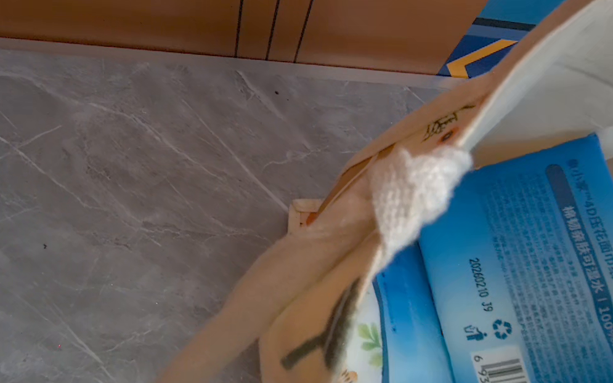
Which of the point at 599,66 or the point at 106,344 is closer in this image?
the point at 599,66

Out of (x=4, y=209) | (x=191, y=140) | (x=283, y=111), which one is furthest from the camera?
(x=283, y=111)

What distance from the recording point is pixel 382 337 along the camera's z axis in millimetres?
200

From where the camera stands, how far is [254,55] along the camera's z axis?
495 mm

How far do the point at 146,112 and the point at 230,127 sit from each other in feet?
0.269

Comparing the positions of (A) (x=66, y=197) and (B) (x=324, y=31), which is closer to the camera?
(A) (x=66, y=197)

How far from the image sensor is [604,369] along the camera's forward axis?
174mm

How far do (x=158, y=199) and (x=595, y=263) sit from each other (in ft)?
1.098

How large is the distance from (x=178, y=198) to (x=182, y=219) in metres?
0.020

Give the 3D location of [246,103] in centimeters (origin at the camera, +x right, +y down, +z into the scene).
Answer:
(-6.5, -8.9, 45.2)

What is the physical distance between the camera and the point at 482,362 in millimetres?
190

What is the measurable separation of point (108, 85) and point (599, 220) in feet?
1.394

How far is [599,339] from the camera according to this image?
0.177 metres

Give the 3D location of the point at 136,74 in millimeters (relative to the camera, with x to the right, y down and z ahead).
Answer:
(-175, -113, 437)

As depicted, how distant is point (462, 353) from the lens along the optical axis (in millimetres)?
194

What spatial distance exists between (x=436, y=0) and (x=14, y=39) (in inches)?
17.24

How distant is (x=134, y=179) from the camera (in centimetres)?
38.7

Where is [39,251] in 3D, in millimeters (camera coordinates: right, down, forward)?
(-217, 46, 343)

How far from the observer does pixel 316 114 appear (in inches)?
18.36

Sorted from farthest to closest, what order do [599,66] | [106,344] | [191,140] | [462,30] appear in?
[462,30], [191,140], [106,344], [599,66]

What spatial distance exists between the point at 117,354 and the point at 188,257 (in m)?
0.089

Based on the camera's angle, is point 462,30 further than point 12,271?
Yes

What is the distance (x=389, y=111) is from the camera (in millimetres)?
495
